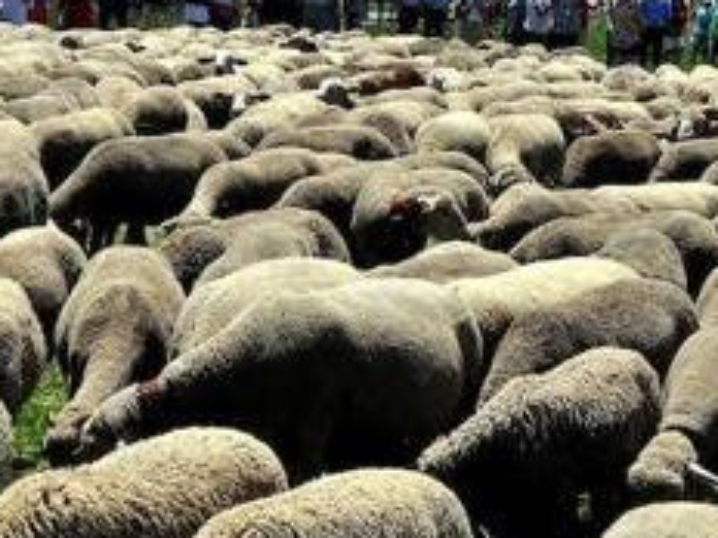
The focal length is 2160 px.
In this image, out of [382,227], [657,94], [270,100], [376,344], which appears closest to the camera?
[376,344]

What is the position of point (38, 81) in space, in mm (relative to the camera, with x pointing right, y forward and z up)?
(-3109, 20923, 1828)

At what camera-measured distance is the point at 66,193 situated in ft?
55.0

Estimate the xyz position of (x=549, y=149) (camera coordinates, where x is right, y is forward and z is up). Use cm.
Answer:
(171, 1986, 107)

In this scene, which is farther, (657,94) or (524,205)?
(657,94)

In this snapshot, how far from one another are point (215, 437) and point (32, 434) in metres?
3.43

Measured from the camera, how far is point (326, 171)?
16862 millimetres

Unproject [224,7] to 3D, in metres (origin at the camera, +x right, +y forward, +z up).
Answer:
(-2.22, 35.74, 4.31)

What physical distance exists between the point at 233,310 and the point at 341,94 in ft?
34.7

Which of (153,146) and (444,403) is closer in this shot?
(444,403)

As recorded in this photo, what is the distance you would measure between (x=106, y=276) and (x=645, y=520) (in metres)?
4.96

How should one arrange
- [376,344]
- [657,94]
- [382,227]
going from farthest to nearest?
1. [657,94]
2. [382,227]
3. [376,344]

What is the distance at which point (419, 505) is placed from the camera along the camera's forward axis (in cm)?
816

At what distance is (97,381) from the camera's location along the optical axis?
11141mm

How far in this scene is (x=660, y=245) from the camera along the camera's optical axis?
14034 millimetres

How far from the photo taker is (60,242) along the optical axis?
13.5 meters

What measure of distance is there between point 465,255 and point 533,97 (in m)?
9.04

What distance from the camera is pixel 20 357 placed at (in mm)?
11019

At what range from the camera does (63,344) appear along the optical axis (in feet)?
39.3

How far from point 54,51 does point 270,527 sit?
1750 cm

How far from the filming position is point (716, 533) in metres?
8.17

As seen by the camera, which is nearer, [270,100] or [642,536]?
[642,536]

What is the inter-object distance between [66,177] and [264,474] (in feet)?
31.4
